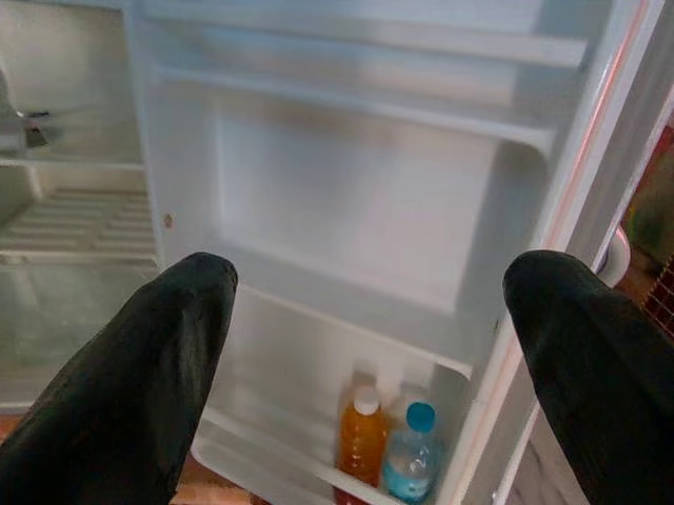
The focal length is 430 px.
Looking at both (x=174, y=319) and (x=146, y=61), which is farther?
(x=146, y=61)

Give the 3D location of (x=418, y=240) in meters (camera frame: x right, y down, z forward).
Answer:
(0.073, -0.007, 0.386)

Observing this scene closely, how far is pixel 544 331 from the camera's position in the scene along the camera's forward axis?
0.09 metres

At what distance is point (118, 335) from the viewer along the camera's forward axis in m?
0.07

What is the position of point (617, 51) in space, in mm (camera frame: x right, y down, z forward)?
(146, -103, 223)

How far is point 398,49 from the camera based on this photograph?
0.914ft

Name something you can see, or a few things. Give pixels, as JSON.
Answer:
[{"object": "blue-capped water bottle", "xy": [408, 453]}]

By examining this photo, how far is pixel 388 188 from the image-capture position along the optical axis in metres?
0.38

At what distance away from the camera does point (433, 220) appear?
0.37 m

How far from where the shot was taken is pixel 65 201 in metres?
0.83

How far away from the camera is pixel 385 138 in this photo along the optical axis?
0.35m

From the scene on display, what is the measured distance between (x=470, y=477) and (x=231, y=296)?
38.9 centimetres

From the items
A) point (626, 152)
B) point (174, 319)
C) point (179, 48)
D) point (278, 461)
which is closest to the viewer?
point (174, 319)

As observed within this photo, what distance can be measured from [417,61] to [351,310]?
22.1 cm

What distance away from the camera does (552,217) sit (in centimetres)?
27.8

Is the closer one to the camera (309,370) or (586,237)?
(586,237)

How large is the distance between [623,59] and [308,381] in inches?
18.61

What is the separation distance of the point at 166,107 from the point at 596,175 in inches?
12.83
